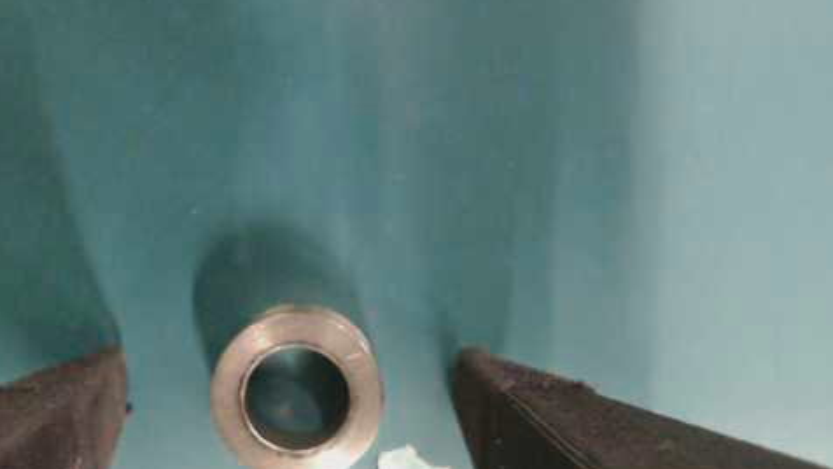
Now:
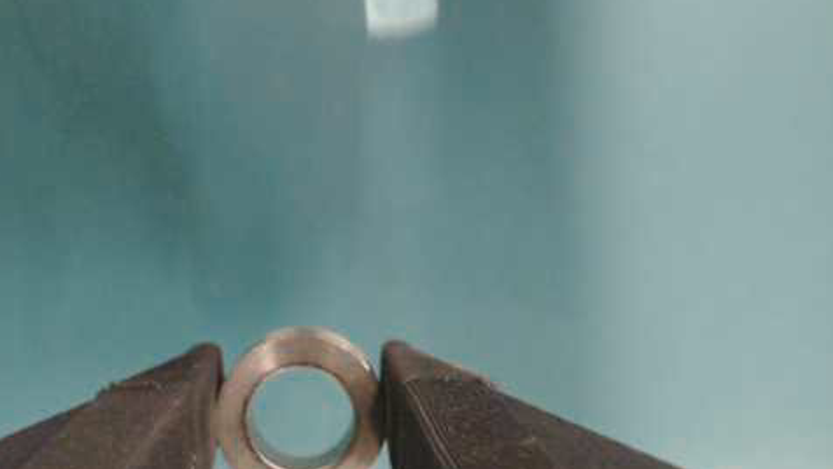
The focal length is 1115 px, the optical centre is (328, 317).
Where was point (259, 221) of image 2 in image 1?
[244, 155]
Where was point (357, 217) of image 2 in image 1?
[357, 155]
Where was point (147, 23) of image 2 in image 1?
out of view
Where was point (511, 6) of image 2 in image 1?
out of view
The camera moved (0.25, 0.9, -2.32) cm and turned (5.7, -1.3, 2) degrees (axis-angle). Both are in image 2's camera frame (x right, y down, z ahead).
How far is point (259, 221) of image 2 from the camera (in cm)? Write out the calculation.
Match in image 1: (244, 155)
Lens distortion: small
With the camera's turn undone = (244, 155) rotated by (-5.7, 1.3, -2) degrees = (266, 270)
Parallax in y = 270 − 221 = 49 px
Pixels from centre = 270 − 317 = -47 px
Depth = (focal length × move down − pixels from centre × move ahead) / parallax = (1115 × 0.9 − (-47) × (-2.32)) / 49 = (1003.5 − 109.04) / 49 = 894.46 / 49 = 18.3 cm
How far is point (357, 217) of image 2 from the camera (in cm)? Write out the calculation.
Match in image 1: (357, 155)
Lens distortion: small
With the camera's turn undone = (357, 155) rotated by (-5.7, 1.3, -2) degrees = (378, 266)
Parallax in y = 266 − 217 = 49 px
Pixels from centre = 266 − 317 = -51 px
Depth = (focal length × move down − pixels from centre × move ahead) / parallax = (1115 × 0.9 − (-51) × (-2.32)) / 49 = (1003.5 − 118.32) / 49 = 885.18 / 49 = 18.1 cm
